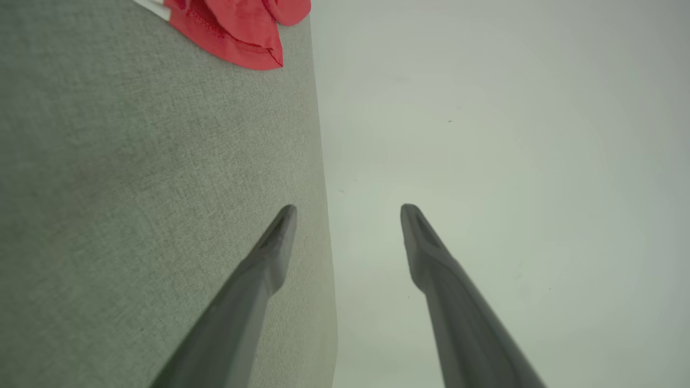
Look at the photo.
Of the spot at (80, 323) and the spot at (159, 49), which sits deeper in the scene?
the spot at (159, 49)

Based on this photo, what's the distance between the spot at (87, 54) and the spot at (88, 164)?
about 0.043 metres

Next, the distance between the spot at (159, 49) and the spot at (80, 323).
about 0.130 metres

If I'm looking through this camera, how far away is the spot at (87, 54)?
about 0.096 metres

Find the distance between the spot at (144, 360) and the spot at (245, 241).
about 0.097 metres

